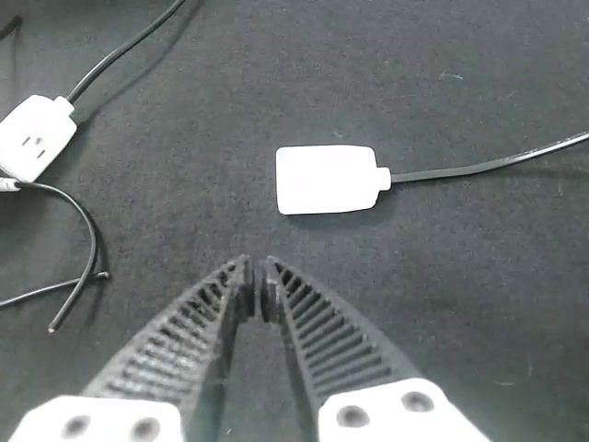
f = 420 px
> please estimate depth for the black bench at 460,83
Depth: 23.1 centimetres.
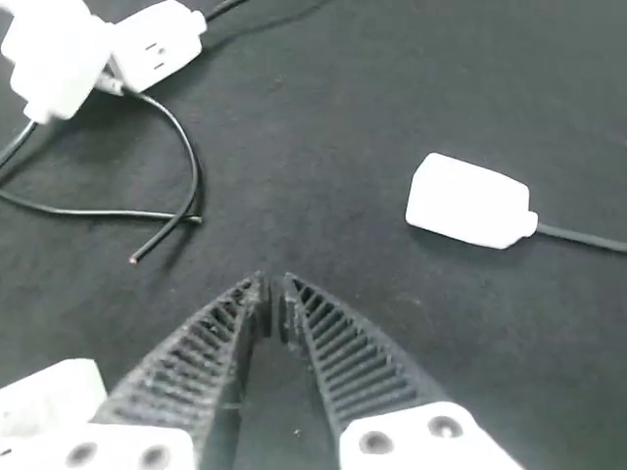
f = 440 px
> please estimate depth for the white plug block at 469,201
Depth: 19.0 centimetres.
